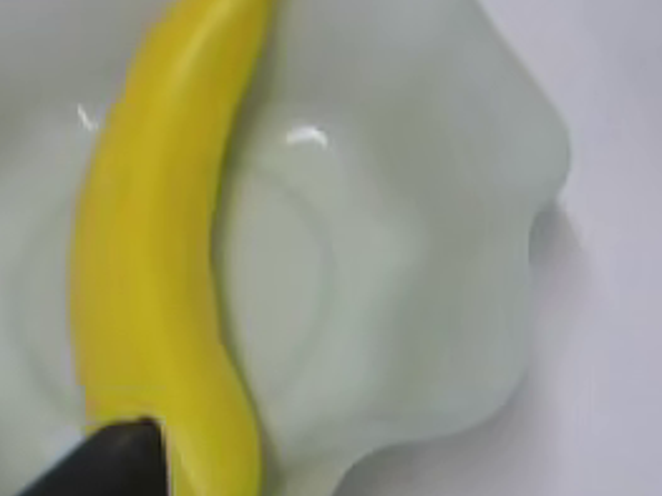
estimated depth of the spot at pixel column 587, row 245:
36.3 cm.
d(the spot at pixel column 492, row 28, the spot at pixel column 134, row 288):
11.9 cm.
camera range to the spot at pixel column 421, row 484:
32.6 cm.
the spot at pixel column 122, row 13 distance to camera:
37.9 cm.
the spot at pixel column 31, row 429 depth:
33.8 cm.
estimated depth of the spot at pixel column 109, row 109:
38.7 cm.
